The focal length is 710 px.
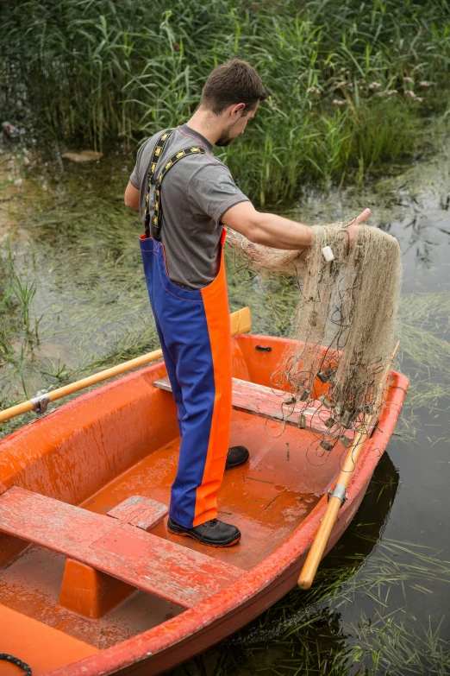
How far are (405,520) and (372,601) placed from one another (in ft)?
1.88

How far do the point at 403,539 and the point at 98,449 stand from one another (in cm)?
149

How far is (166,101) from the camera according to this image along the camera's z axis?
22.4 feet

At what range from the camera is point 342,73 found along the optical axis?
806 cm

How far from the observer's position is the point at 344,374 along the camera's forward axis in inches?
108

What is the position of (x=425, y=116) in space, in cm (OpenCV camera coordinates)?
(237, -262, 845)

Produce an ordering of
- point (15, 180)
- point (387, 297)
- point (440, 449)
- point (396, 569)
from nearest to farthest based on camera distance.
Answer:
point (387, 297), point (396, 569), point (440, 449), point (15, 180)

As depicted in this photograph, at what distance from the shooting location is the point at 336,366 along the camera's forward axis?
283 centimetres

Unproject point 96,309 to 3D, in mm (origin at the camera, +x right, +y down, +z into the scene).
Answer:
(-941, -209, 5250)

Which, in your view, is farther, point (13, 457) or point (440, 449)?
point (440, 449)

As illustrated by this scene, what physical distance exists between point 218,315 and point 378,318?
1.89ft

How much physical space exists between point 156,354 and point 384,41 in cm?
611

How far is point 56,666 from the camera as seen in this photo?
2.22 metres

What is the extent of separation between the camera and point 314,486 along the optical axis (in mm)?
3414

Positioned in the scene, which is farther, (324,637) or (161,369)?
(161,369)

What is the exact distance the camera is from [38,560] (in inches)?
113

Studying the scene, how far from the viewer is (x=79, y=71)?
740 centimetres

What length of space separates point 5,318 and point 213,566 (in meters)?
3.07

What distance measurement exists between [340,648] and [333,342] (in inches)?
47.6

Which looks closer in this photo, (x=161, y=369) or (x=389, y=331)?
(x=389, y=331)

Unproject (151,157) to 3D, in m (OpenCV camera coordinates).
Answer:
(-0.27, -0.65, 2.58)

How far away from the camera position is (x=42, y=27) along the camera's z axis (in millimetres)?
7434

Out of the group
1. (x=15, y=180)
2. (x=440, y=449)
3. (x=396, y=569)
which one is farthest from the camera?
(x=15, y=180)
